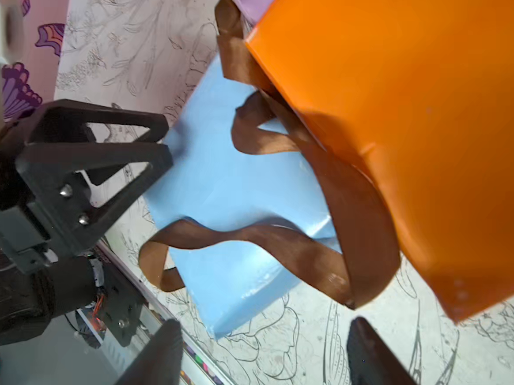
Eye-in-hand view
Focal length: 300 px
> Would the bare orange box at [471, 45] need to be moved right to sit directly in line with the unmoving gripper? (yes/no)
No
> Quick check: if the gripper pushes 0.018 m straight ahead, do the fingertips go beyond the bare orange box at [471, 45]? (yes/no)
No
